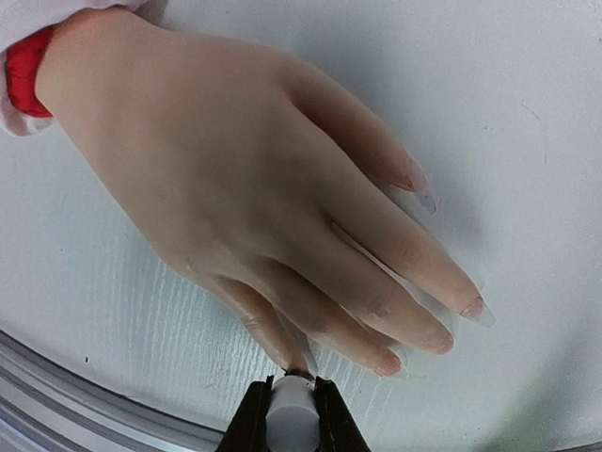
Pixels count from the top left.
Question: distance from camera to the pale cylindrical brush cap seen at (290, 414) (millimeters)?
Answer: 72 millimeters

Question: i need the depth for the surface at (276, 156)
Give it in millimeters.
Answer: 94 millimeters

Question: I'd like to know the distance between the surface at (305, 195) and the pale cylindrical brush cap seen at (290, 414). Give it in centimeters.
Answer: 6.1 centimeters

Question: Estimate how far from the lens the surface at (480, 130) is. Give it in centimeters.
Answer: 12.2 centimeters

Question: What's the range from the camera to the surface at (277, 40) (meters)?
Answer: 0.121 meters

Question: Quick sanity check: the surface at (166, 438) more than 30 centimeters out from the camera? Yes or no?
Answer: no

